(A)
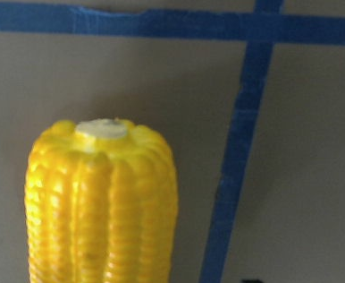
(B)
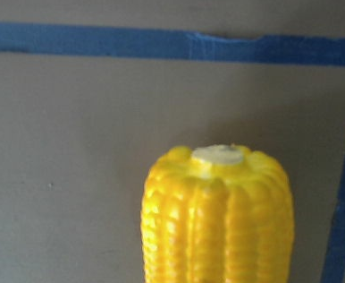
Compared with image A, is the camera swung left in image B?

Yes

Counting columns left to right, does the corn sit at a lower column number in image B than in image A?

No

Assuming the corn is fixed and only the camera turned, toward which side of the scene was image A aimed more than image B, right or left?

Right

